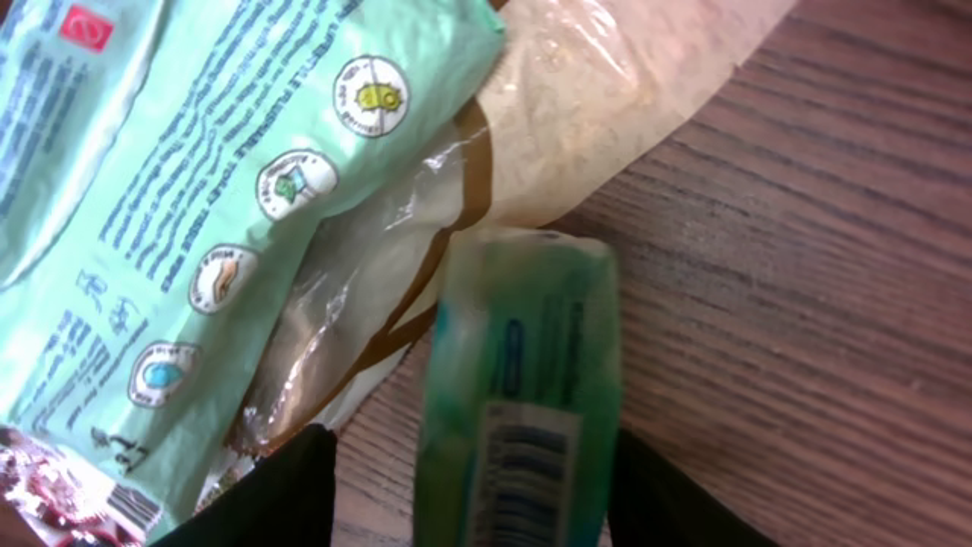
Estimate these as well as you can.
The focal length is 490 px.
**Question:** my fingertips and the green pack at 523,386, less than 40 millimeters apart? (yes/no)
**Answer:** Yes.

